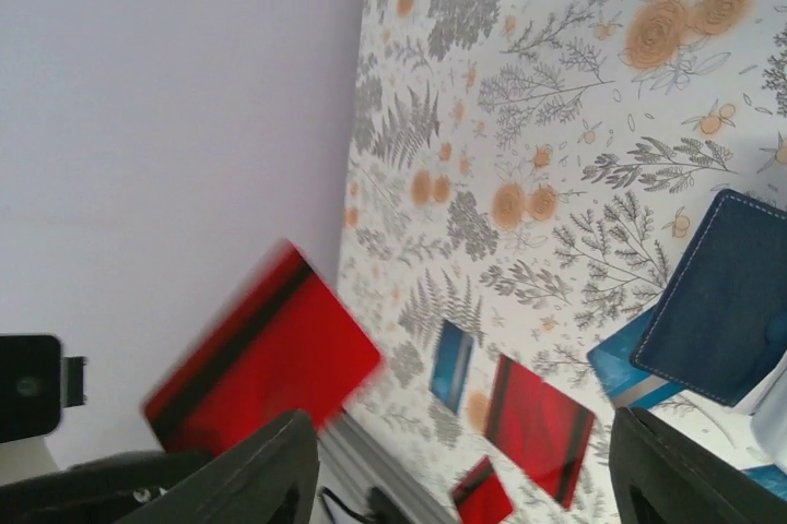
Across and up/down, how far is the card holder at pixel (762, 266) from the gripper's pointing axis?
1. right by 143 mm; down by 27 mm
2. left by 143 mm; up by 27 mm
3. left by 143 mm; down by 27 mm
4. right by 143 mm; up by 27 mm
1
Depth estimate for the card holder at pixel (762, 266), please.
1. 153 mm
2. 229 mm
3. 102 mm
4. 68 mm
2
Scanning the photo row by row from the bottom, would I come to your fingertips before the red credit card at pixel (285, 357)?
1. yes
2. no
1
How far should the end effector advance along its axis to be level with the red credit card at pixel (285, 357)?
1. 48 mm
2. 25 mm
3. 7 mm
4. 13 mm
1
